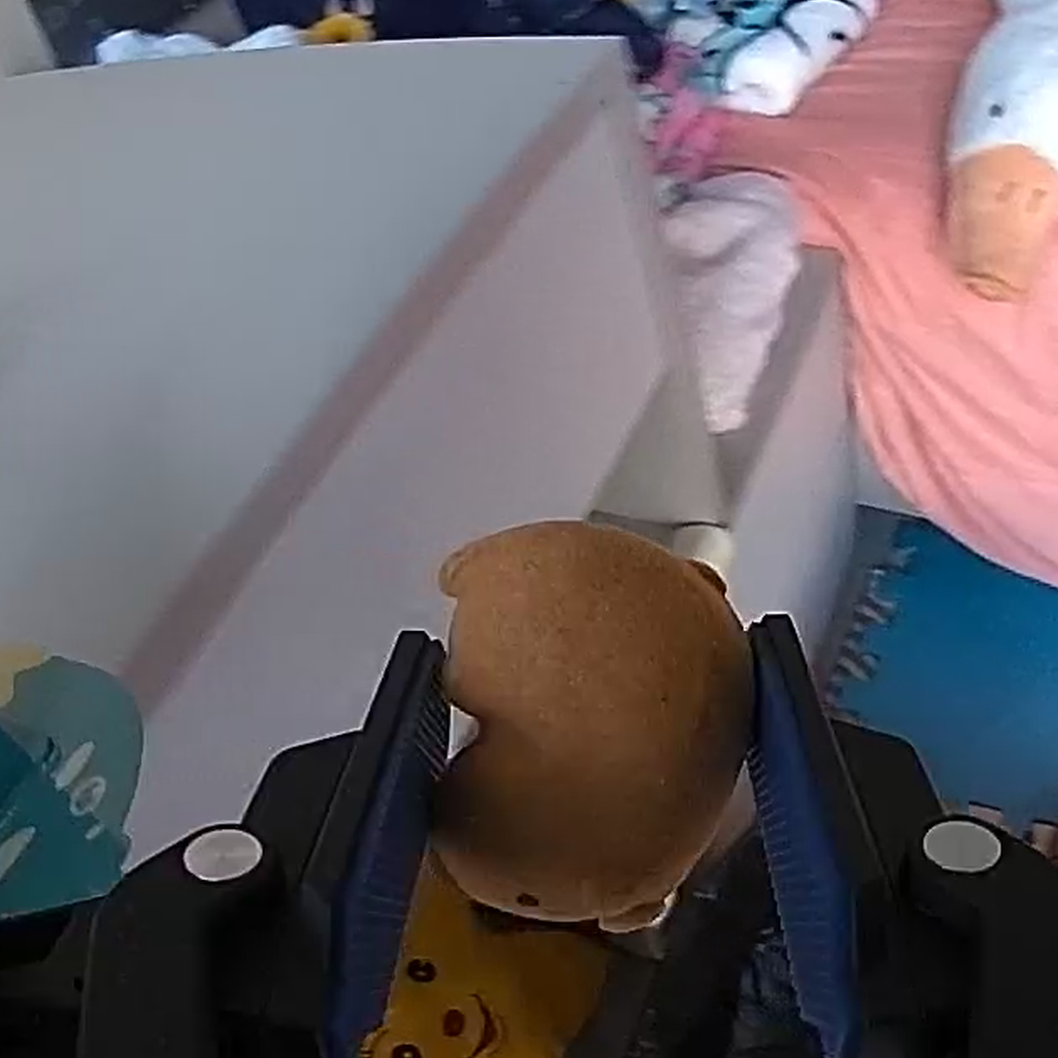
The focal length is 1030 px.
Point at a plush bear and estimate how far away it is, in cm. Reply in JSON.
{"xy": [596, 665], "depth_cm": 10.1}
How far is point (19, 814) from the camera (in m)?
0.147
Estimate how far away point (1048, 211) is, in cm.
66.1
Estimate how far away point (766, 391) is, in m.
0.694
